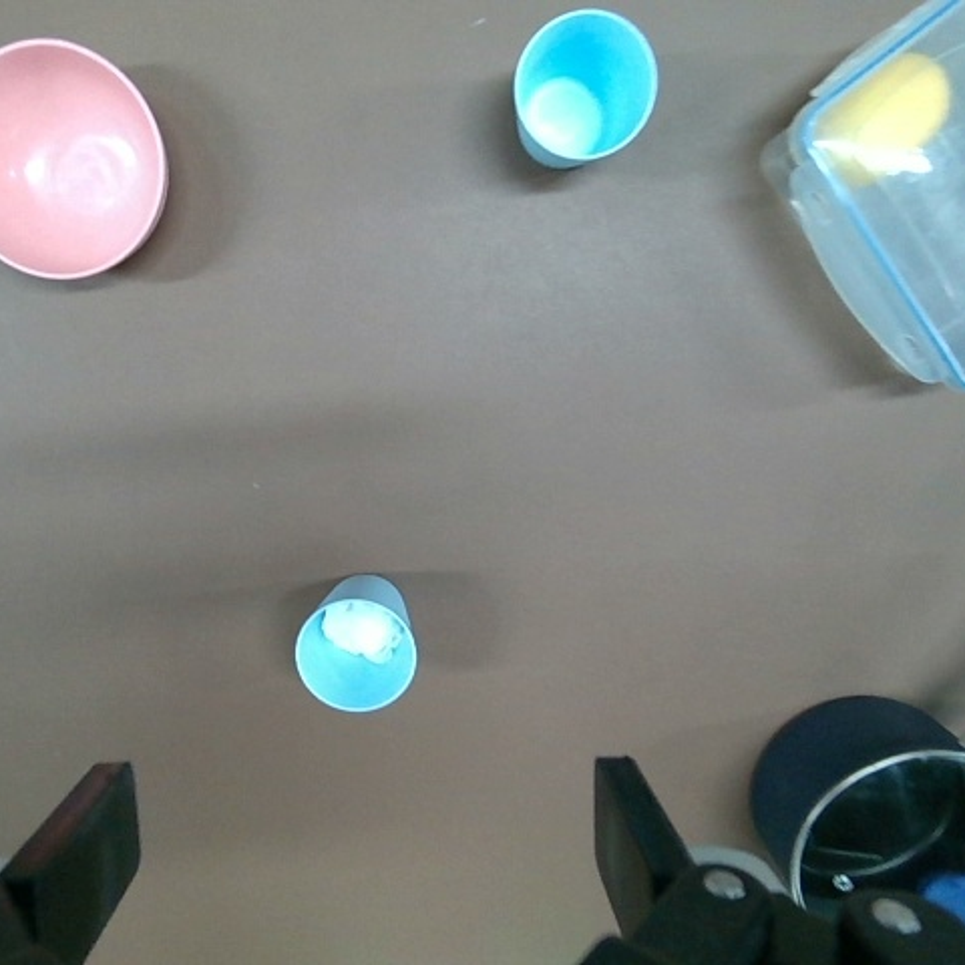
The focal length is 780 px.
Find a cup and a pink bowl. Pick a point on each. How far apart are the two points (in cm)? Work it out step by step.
Cup: pixel (358, 658), depth ≈ 54.6 cm
Pink bowl: pixel (55, 165), depth ≈ 49.5 cm
Difference in the image plane ≈ 37.8 cm
Depth difference = 54.6 − 49.5 = 5.1 cm
Total distance = √(difference in the image plane² + depth difference²) = √(37.8² + 5.1²) = 38.1 cm
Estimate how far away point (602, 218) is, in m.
0.504
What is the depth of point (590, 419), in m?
0.532
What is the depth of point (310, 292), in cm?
51.9
